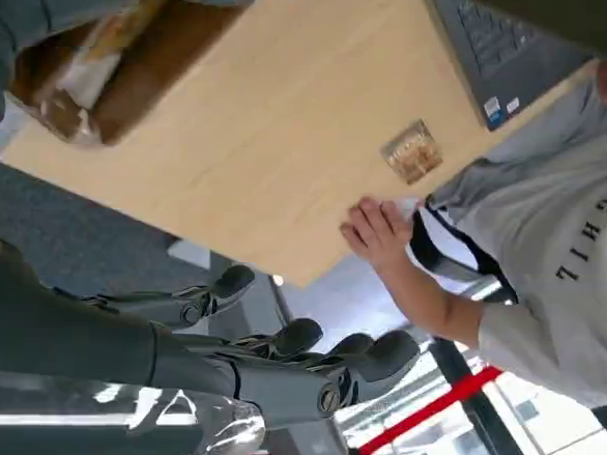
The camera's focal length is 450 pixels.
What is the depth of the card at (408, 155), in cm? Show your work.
Actual span ≈ 6.1 cm
Edge pixels: (391, 168), (433, 138)
Span in pixels = √((433 − 391)² + (168 − 138)²) = 52 px
Distance from the camera = focal length × actual span / span in pixels = 450 × 6.1 / 52 = 52.8 cm
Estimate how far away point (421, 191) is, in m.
0.617
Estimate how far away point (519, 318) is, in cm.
78.7
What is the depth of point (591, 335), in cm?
69.9
